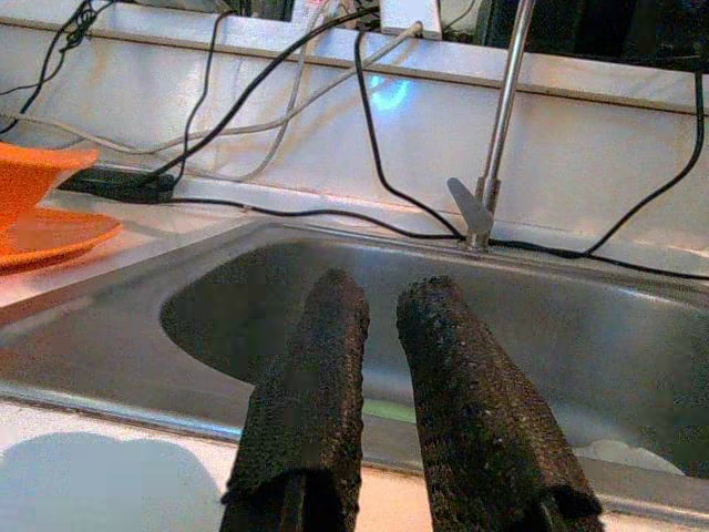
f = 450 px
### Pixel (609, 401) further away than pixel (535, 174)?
no

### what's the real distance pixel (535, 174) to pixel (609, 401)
around 0.280 m

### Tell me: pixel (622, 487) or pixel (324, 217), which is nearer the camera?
pixel (622, 487)

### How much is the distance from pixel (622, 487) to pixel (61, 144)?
around 0.705 m

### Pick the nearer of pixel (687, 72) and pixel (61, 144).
pixel (687, 72)

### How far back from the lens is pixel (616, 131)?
around 0.540 m

